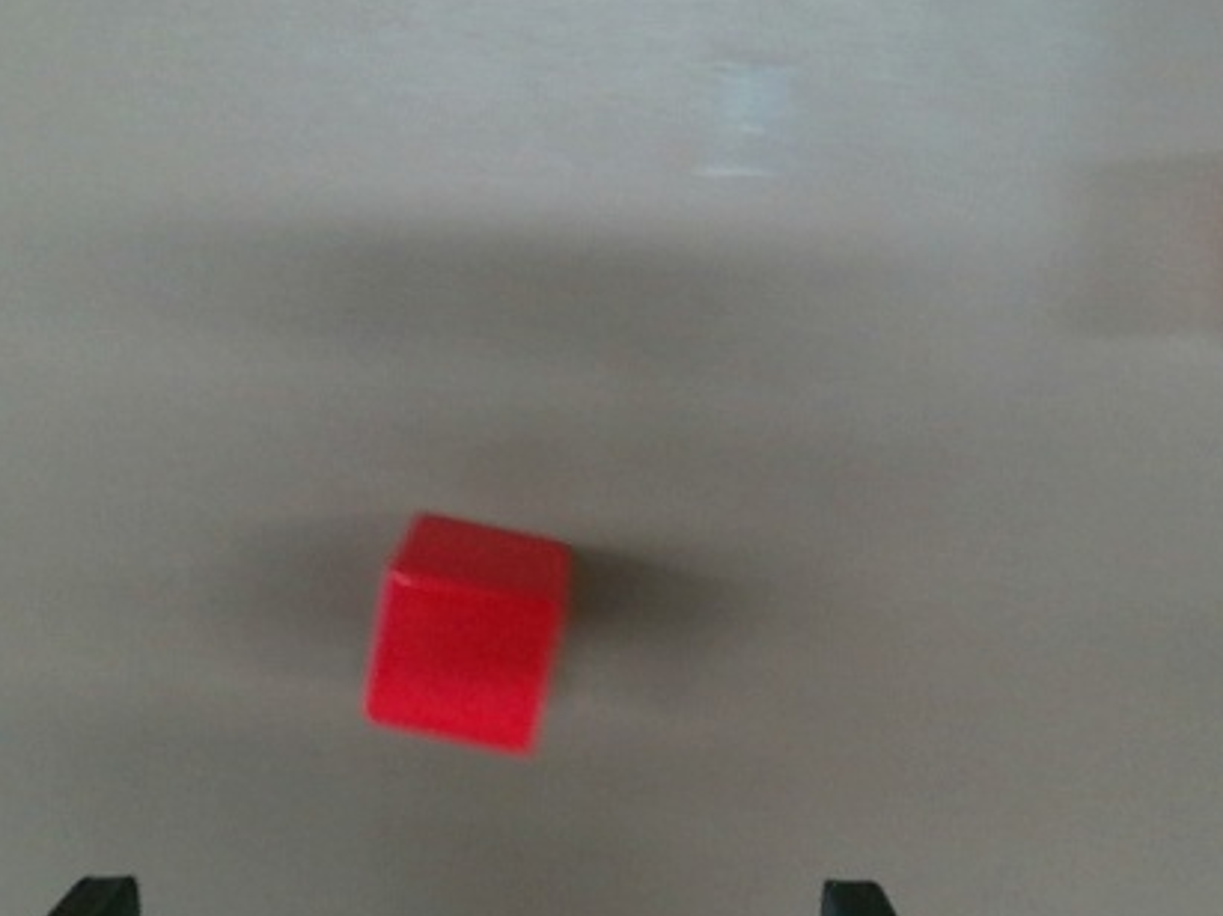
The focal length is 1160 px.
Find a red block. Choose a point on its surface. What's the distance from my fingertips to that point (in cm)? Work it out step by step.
Where the fingertips would meet: pixel (484, 906), depth ≈ 16.4 cm
Red block: pixel (471, 620), depth ≈ 31.5 cm
Forward = object depth − fingertip depth = 31.5 − 16.4 = 15.1 cm
Right of the fingertips ≈ -1.3 cm
Down from the fingertips ≈ -2.2 cm
Straight-line distance = √(forward² + right² + down²) = √(15.1² + (-1.3)² + (-2.2)²) = 15.3 cm
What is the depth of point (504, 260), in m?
0.334
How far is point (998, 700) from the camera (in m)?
0.372
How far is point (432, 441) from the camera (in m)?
0.352
